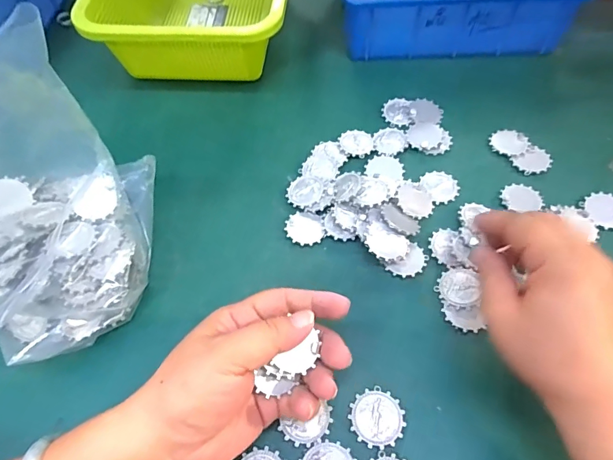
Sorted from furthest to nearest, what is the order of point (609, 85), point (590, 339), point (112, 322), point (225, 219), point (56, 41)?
1. point (56, 41)
2. point (609, 85)
3. point (225, 219)
4. point (112, 322)
5. point (590, 339)

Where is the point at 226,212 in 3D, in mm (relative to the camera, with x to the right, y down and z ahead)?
(-67, -14, 352)

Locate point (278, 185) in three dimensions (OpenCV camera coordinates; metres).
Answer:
(-0.024, -0.039, 0.365)

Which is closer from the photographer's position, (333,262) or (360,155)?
(333,262)

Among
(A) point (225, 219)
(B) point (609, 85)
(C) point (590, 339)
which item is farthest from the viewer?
(B) point (609, 85)

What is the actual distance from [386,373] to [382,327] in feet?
0.10

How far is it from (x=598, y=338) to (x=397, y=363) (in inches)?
4.77

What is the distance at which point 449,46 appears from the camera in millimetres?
440

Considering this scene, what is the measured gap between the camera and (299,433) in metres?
0.26

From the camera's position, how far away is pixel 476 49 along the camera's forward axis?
0.44 m

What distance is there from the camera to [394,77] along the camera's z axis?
1.423 feet

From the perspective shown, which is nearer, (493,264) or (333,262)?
(493,264)

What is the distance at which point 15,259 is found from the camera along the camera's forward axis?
27.7 cm

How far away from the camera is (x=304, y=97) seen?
0.43m

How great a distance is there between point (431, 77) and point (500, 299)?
0.28 m

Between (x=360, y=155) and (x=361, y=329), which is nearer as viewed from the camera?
(x=361, y=329)

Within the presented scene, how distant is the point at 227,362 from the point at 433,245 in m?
0.19

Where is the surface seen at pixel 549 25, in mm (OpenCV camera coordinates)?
(243, -205, 417)

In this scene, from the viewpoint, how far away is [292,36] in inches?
18.44

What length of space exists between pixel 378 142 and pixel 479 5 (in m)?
0.17

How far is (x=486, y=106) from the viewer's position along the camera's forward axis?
41.1cm

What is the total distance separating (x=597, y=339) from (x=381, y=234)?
0.506 ft

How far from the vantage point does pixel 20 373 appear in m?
0.29
